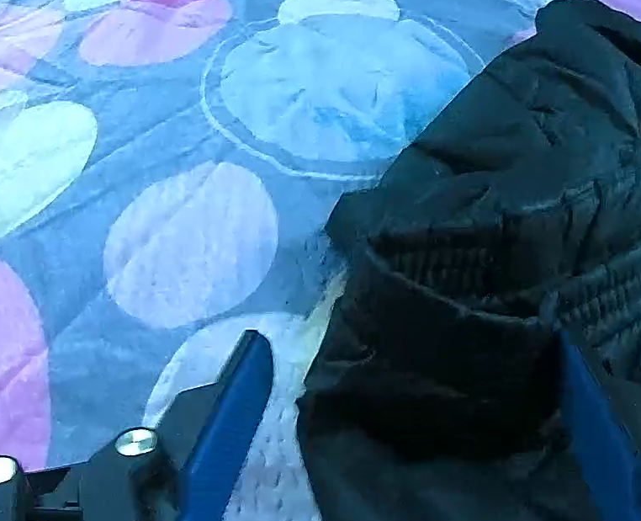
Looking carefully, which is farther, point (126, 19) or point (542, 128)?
point (126, 19)

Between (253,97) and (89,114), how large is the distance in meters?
0.10

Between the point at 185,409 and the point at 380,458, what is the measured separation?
0.251 ft

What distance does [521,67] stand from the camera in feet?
0.70

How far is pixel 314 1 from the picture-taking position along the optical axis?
325mm

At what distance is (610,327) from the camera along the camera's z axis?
14.7 cm

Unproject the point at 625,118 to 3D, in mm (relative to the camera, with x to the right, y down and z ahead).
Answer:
(129, -59, 185)

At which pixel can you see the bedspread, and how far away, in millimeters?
(70, 149), 240 millimeters

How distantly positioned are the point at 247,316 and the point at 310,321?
0.90 inches

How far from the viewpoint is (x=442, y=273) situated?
141mm

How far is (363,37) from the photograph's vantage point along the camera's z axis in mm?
294

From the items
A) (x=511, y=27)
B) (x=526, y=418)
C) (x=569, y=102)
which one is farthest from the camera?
(x=511, y=27)

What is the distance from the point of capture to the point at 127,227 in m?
0.21

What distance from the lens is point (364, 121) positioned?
0.24 m

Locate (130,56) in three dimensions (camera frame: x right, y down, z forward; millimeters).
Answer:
(-124, -123, 291)

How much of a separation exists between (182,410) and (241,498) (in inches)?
2.82

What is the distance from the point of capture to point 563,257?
0.482ft

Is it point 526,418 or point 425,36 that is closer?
point 526,418
